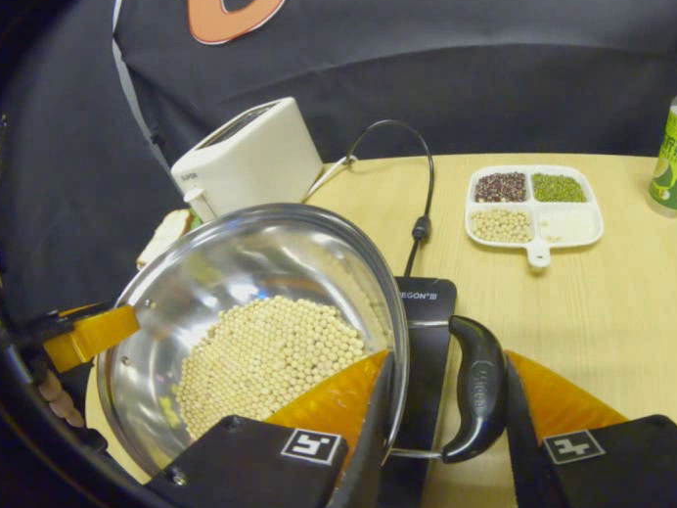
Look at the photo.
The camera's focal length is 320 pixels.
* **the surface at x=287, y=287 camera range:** 27 cm
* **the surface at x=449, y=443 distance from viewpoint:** 10 cm
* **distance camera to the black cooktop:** 21 cm
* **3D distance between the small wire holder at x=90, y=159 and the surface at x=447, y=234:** No small wire holder in this image
